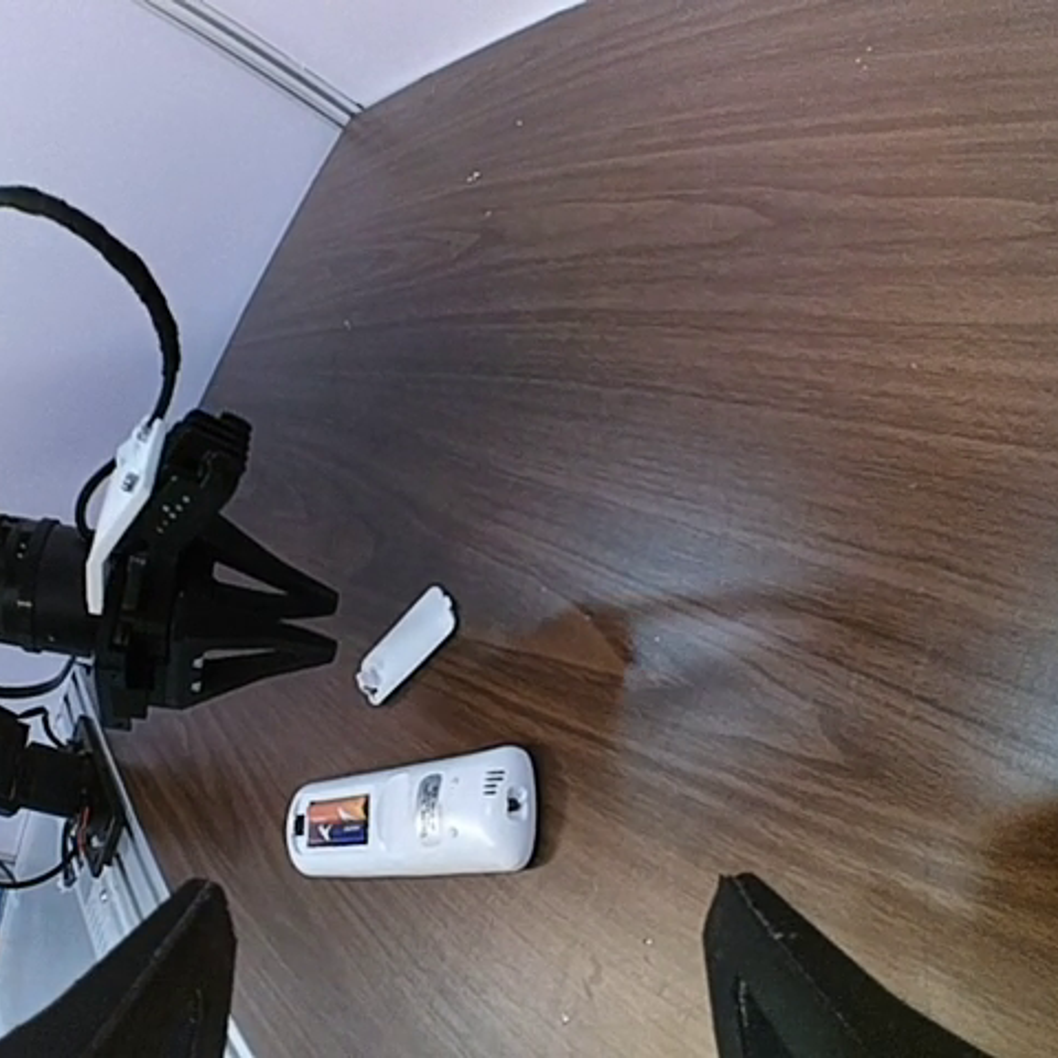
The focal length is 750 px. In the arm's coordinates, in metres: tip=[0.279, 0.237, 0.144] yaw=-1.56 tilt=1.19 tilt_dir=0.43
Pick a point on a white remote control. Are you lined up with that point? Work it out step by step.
White remote control: pixel (459, 814)
Going straight down, the gripper lands at: (822, 910)
Offset right in the picture ≈ -0.116 m
Offset up in the picture ≈ 0.050 m
Picture right, in the arm's axes = (cos(yaw), sin(yaw)) = (cos(-1.56), sin(-1.56)) = (0.011, -1.000)
Picture up, in the arm's axes = (-sin(yaw), cos(yaw)) = (1.000, 0.011)
Move = offset right × picture right + offset up × picture up = -0.116 × (0.011, -1.000) + 0.050 × (1.000, 0.011) = (0.049, 0.117) m
Target = tip + move = (0.279, 0.237) + (0.049, 0.117) = (0.328, 0.354) m
Length of the move = √(0.049² + 0.117²) = 0.127 m
Lined up (within 0.02 m)? 0.127 ≥ 0.02, so no
